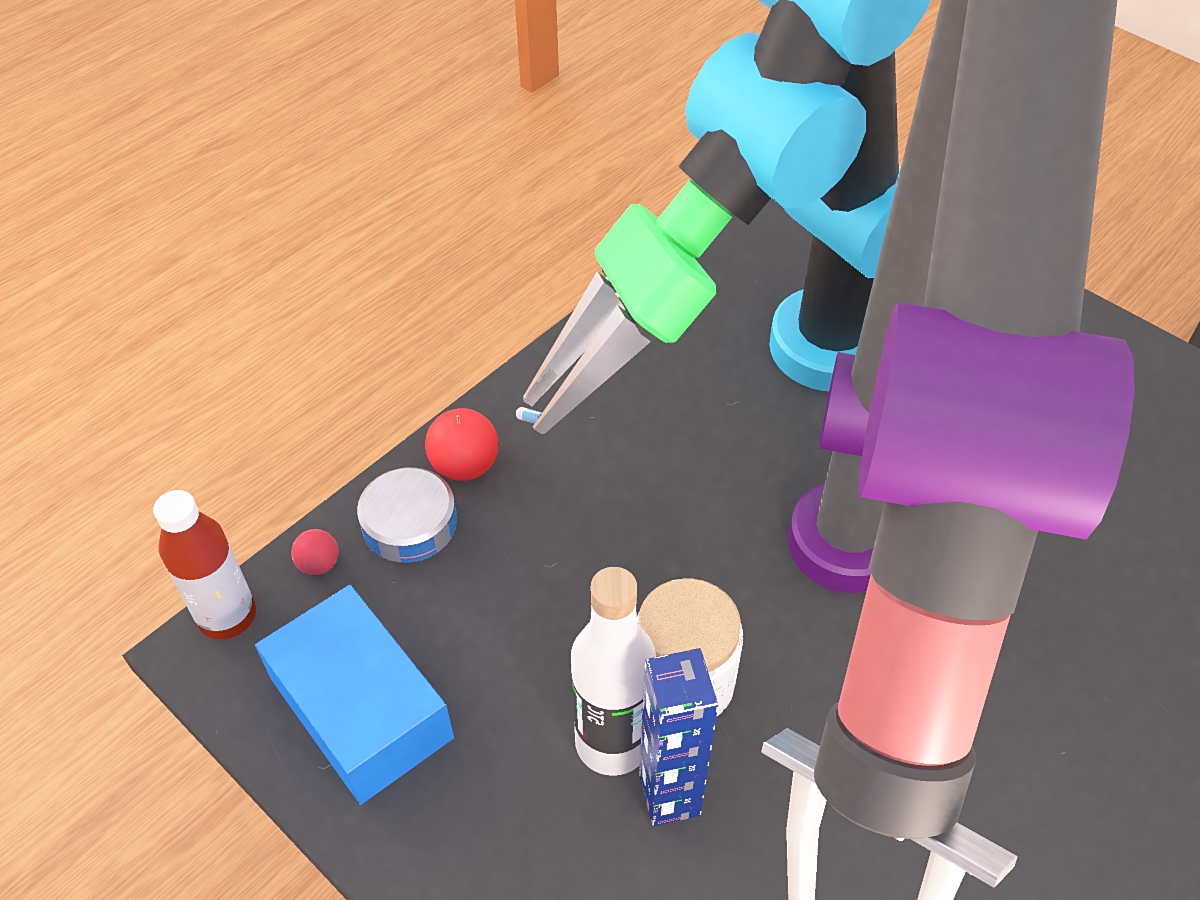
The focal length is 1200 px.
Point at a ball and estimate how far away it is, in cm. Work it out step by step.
Position in the image: (314, 552)
Edges: (298, 568), (330, 536)
Apparent size = √((330 − 298)² + (568 − 536)²) = 45 px
Physical size ≈ 3.8 cm
Depth = focal length × physical size / apparent size = 1200 × 3.8 / 45 = 101.3 cm
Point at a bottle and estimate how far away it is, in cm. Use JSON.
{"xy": [610, 676], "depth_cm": 82.3}
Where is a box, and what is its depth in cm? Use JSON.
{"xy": [676, 735], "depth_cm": 79.4}
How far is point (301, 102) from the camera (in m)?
2.553
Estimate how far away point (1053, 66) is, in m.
0.459
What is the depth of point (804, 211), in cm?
106.3
